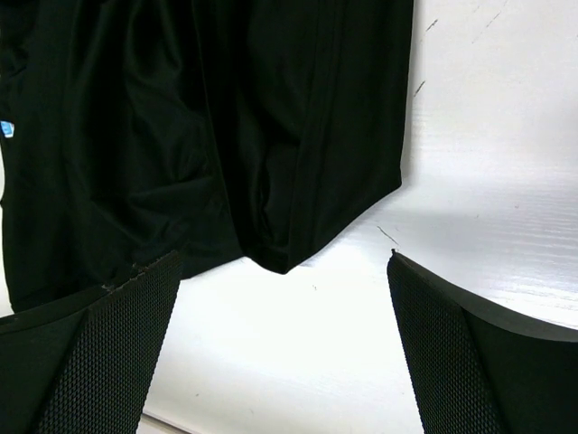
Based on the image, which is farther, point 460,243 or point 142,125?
point 142,125

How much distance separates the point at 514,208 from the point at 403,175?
68mm

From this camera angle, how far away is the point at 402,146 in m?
0.227

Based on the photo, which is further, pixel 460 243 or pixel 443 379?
pixel 460 243

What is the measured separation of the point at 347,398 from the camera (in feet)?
0.937

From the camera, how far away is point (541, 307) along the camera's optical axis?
0.216m

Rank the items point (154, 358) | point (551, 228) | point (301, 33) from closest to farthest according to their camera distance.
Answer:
1. point (154, 358)
2. point (551, 228)
3. point (301, 33)

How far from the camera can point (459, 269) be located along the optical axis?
0.231 m

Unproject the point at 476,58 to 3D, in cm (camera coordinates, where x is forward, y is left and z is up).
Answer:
(20.4, -10.4, 9.1)

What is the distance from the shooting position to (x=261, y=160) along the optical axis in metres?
0.261

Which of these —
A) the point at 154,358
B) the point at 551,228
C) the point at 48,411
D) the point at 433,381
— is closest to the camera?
the point at 48,411

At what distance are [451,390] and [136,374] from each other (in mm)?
91

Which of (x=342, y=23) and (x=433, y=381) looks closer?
(x=433, y=381)

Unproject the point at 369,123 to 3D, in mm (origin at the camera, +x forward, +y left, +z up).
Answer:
(229, -47, 59)

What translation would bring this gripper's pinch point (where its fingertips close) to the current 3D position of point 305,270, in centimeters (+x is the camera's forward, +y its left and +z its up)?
(12.9, -1.3, -2.5)

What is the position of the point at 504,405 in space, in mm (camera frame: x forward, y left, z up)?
(66, -39, -36)

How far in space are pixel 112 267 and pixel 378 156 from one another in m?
0.287

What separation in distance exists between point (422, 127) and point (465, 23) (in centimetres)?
6.2

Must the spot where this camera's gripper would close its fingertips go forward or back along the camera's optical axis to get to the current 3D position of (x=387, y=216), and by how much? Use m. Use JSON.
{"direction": "forward", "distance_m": 0.094}

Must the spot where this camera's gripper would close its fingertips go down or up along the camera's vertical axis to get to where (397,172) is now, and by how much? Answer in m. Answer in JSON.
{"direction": "up", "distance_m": 0.046}

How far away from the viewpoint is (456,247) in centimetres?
22.9

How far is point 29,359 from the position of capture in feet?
0.217

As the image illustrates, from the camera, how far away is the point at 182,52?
0.264m

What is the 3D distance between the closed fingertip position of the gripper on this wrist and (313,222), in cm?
10.9

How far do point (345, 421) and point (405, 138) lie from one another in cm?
23.1

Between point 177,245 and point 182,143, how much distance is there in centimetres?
9.1

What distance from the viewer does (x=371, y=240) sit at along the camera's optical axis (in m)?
0.251
